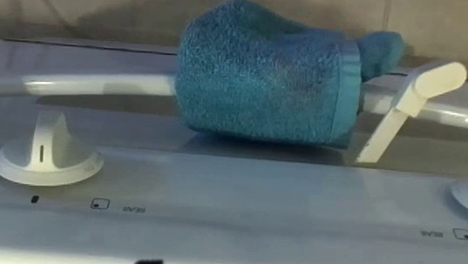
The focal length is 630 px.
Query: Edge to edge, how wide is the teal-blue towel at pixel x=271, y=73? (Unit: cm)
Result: 11.7 centimeters
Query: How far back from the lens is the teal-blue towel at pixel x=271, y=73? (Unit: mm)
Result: 388 millimeters
